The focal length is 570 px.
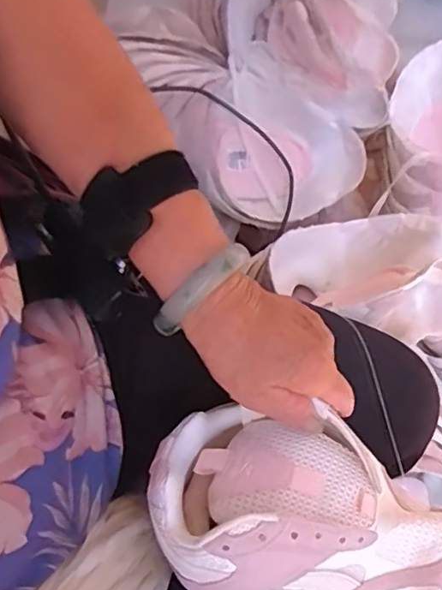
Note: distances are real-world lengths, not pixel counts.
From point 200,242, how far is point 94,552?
0.210 meters

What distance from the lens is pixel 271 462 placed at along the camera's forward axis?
340 mm

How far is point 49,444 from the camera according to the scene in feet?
1.073

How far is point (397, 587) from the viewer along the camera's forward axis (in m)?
0.316

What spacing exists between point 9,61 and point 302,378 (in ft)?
0.685

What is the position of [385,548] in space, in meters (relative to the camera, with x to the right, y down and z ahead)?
(0.101, 0.156, 0.321)

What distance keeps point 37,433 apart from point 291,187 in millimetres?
501

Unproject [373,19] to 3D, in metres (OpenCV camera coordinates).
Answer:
(0.182, -0.303, 0.751)

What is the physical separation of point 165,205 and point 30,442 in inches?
5.75

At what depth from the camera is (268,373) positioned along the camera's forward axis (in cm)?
31.4

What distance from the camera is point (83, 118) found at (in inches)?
12.53

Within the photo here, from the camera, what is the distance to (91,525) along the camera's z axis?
1.216 ft

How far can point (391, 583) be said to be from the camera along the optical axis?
0.316 metres

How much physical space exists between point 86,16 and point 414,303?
39.6 cm

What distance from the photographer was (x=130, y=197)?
31.6 cm

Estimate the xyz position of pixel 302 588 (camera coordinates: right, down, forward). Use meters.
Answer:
(0.047, 0.170, 0.300)

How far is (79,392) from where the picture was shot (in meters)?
0.365

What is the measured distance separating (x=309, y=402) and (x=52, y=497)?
166 millimetres

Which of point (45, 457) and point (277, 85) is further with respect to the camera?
point (277, 85)
